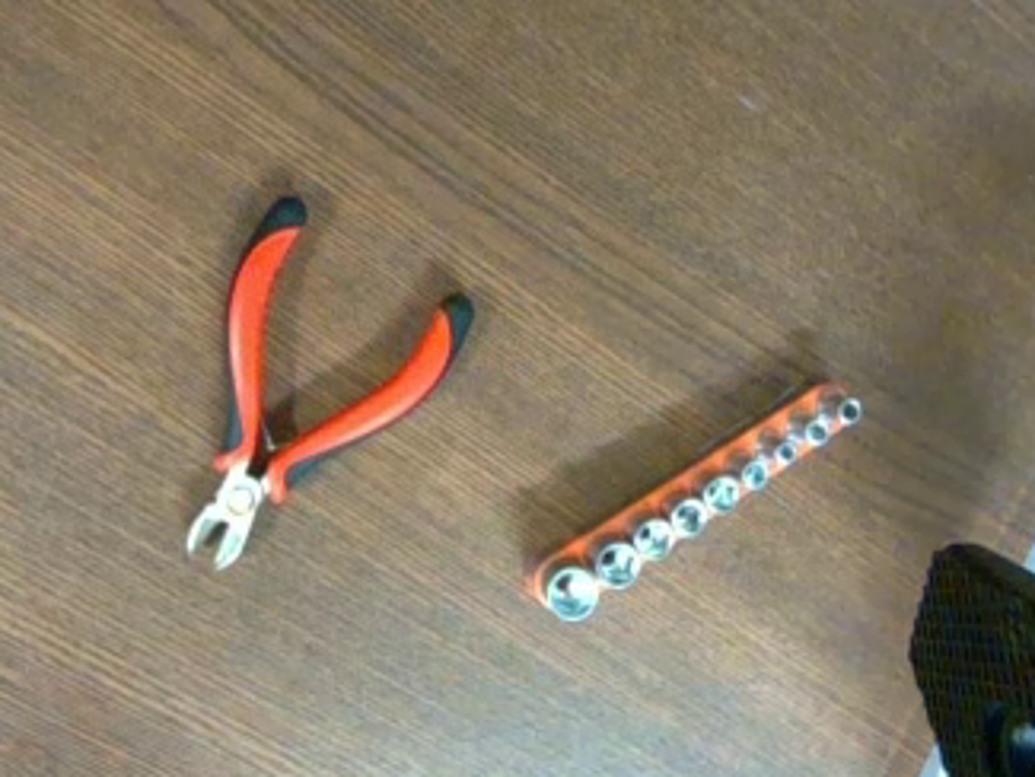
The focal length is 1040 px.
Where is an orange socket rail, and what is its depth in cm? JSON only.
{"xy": [593, 568], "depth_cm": 32.4}
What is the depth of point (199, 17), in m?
0.316
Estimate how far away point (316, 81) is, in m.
0.322
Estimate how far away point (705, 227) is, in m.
0.344
